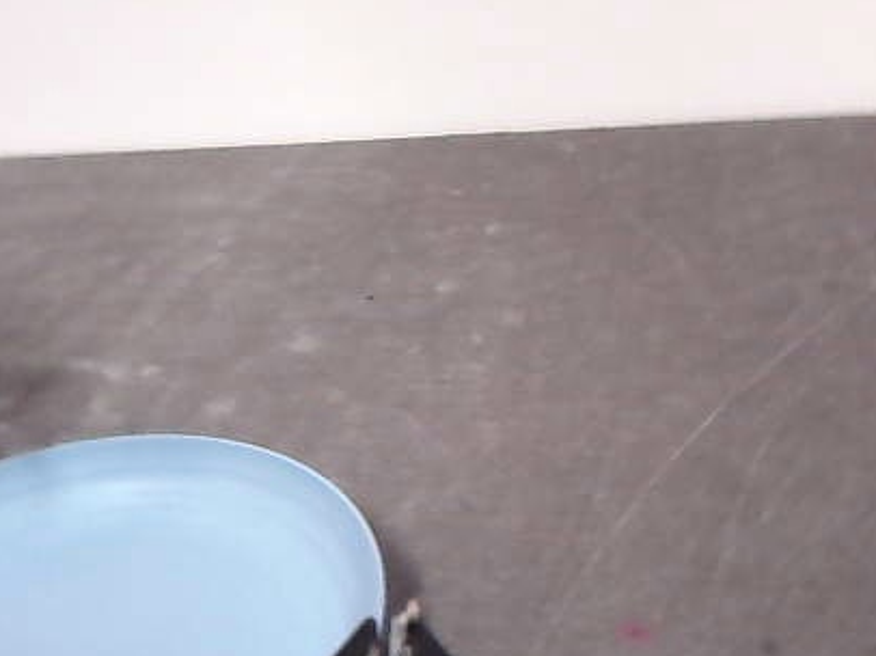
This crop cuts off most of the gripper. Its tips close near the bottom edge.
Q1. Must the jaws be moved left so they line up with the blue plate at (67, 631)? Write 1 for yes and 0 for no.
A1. 1

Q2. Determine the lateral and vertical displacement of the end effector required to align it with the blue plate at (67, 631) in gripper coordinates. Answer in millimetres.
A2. left 103 millimetres, down 94 millimetres

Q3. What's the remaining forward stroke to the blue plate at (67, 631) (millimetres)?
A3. 157 millimetres

